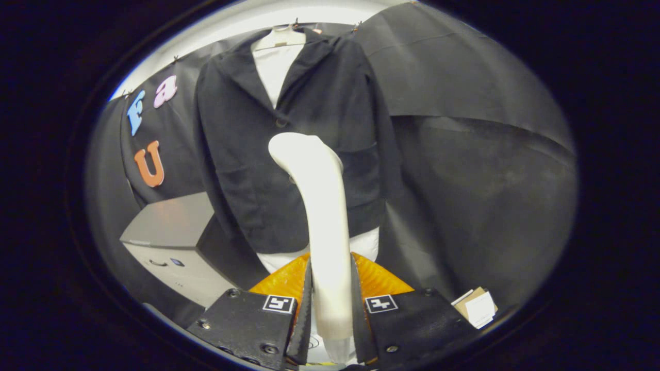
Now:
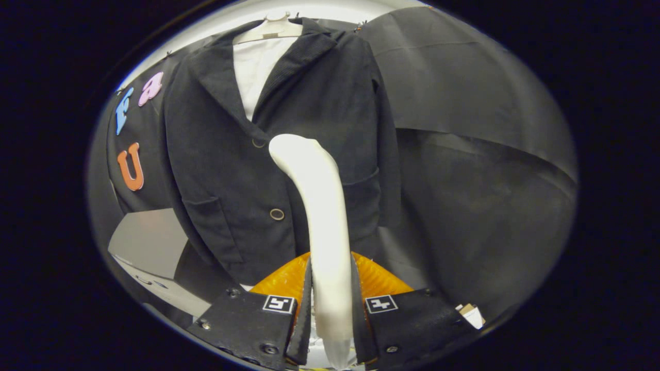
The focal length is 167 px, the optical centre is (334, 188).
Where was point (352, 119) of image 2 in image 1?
[350, 105]
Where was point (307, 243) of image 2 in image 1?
hidden
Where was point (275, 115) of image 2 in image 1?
[292, 103]
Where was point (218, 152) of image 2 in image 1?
[250, 131]
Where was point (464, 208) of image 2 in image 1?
[463, 183]
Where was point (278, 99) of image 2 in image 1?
[295, 92]
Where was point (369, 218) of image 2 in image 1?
[372, 185]
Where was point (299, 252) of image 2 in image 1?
hidden
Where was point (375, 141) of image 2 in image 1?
[370, 120]
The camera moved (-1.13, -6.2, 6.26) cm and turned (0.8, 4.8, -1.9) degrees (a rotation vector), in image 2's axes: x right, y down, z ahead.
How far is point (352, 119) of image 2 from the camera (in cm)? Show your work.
Same point in image 1: (350, 105)
Lens distortion: too large to triangulate
Estimated depth ≈ 20.9 cm
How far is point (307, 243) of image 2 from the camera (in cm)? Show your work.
Same point in image 1: hidden, so can't triangulate
Estimated depth ≈ 25.8 cm
